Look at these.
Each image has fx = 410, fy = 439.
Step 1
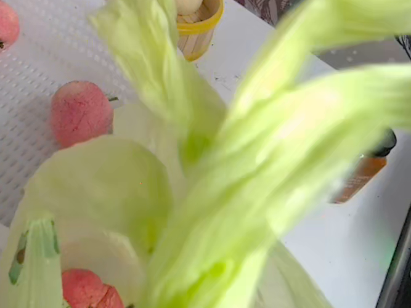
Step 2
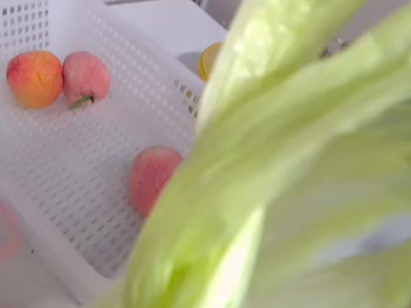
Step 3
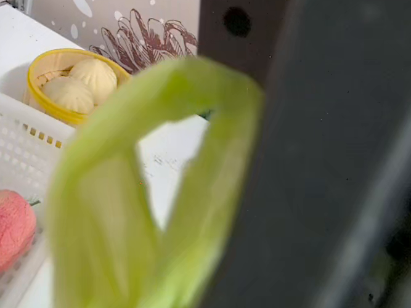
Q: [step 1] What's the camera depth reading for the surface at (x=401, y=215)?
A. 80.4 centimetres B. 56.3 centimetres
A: B. 56.3 centimetres
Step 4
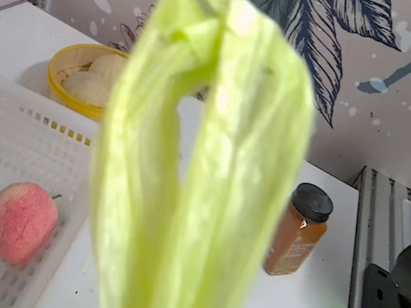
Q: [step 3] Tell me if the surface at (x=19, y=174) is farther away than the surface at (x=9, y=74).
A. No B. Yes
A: A. No
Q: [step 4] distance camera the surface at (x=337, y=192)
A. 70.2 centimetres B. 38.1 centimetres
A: A. 70.2 centimetres
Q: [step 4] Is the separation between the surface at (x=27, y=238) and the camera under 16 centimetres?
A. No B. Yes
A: A. No
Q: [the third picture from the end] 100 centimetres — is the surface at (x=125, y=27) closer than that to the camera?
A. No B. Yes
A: B. Yes
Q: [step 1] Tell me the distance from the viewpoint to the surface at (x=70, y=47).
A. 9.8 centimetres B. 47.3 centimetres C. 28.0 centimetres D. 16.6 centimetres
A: B. 47.3 centimetres
